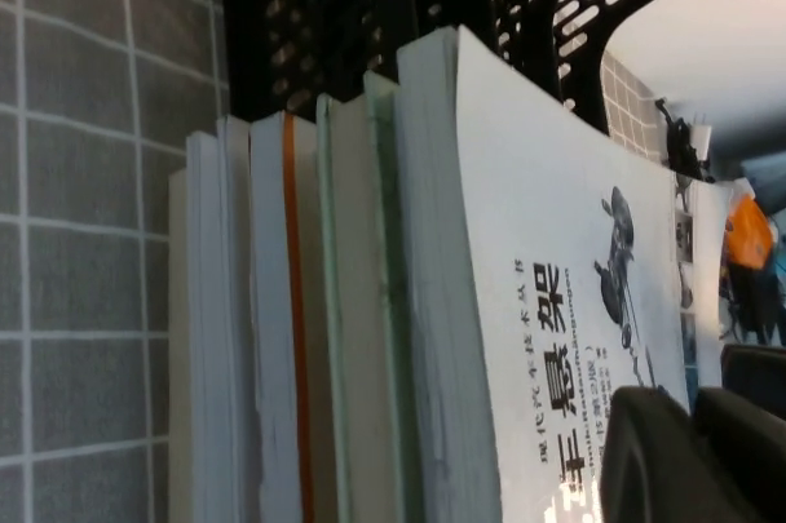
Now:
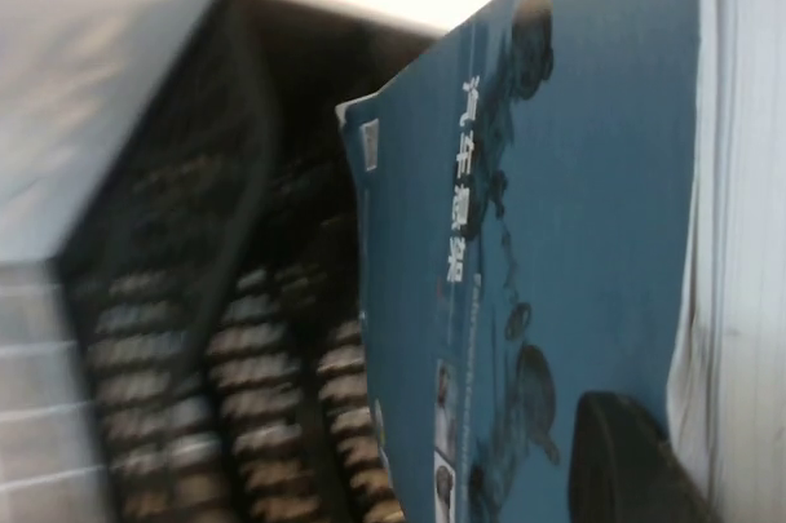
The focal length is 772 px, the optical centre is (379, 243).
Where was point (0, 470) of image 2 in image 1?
out of view
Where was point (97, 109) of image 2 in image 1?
out of view
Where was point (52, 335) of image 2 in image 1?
out of view
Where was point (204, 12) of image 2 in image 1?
out of view
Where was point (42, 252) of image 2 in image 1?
out of view
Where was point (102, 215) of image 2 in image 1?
out of view
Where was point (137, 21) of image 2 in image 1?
out of view
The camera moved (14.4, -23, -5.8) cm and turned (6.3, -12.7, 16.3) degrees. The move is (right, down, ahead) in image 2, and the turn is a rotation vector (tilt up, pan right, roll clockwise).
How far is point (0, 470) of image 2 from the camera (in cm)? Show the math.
Match in image 1: out of view, so can't triangulate
Depth by eye ≈ 44.0 cm
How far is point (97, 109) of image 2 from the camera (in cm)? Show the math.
Match in image 1: out of view, so can't triangulate
Depth by eye ≈ 40.4 cm
